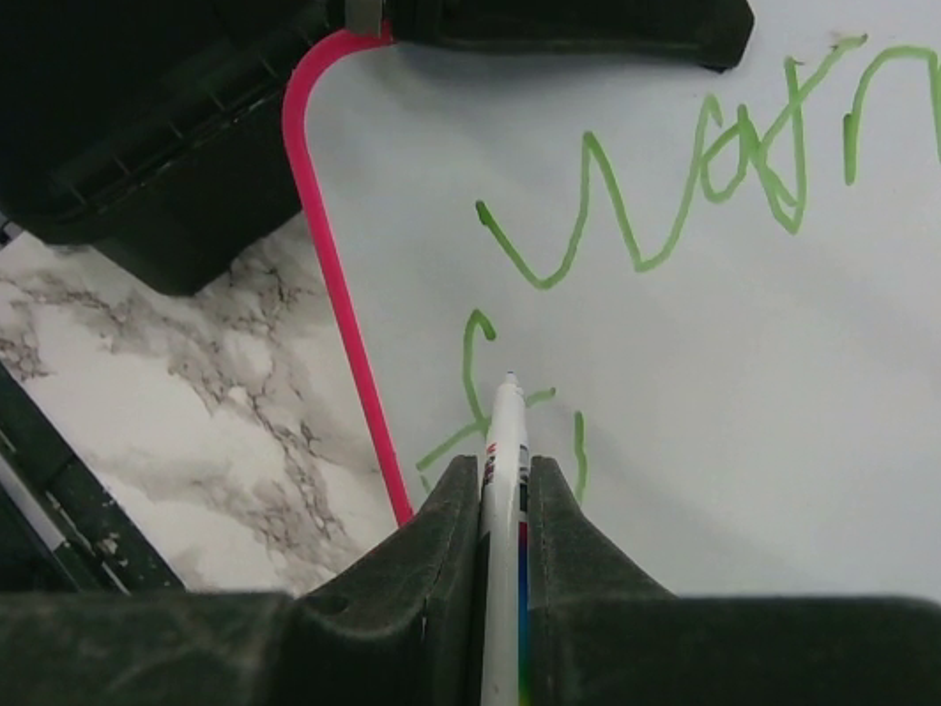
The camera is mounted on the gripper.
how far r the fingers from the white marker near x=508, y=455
6 millimeters.
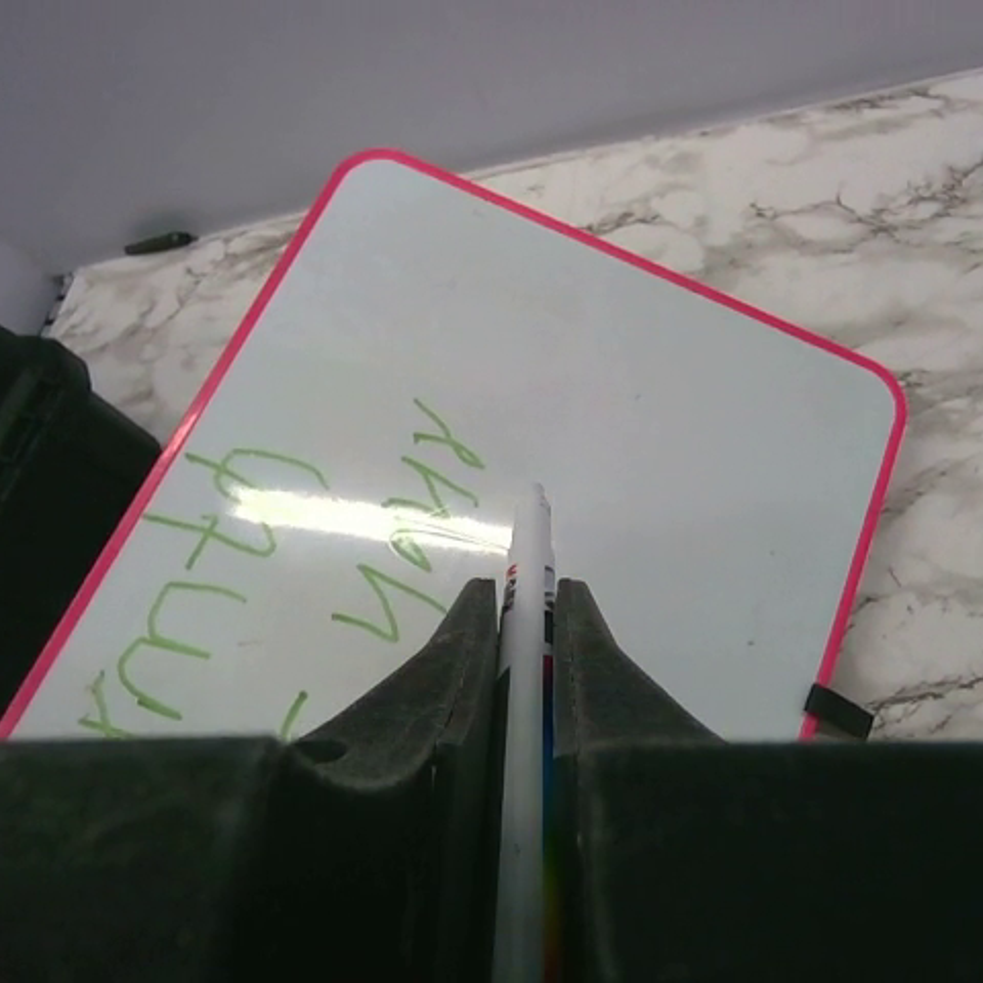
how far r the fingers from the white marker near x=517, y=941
73 millimeters.
